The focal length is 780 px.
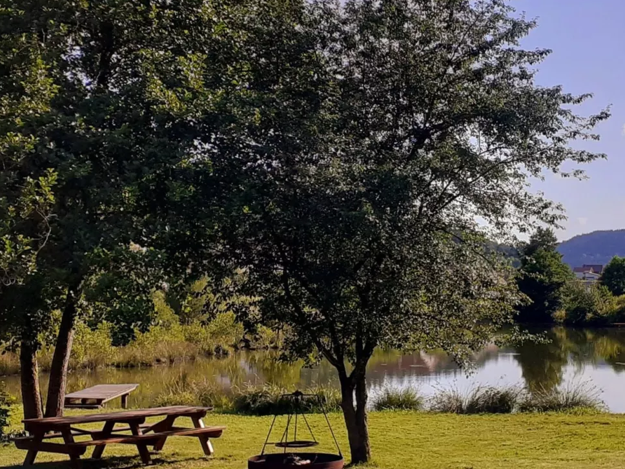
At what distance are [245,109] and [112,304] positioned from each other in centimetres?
251

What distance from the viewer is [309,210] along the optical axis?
8.50 m

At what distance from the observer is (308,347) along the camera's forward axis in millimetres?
9807

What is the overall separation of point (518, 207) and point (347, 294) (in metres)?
2.63

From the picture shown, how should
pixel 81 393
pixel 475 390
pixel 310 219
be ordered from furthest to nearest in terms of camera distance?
pixel 475 390 > pixel 81 393 > pixel 310 219

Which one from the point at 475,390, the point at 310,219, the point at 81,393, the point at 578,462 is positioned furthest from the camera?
the point at 475,390

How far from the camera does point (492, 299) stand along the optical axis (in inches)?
407

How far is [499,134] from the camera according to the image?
9.59 m

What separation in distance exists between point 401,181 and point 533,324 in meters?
47.5

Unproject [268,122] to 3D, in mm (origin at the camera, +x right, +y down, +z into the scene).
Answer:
(-504, -1273, 8844)

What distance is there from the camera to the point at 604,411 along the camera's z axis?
17.7m

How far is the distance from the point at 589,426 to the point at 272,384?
28.7ft

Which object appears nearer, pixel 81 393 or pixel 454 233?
pixel 454 233

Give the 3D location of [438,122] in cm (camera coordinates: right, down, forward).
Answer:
(158, -141, 986)

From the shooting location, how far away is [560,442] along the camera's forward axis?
1302cm

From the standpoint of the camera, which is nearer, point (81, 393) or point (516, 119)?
point (516, 119)

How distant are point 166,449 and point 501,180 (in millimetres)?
6302

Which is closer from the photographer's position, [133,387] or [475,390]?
[133,387]

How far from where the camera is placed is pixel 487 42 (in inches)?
394

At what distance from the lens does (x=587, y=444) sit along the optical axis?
1271 cm

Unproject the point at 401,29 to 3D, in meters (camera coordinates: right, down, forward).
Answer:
(1.08, -2.49, 9.52)

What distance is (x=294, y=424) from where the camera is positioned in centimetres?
1583

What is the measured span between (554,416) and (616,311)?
38.9 metres
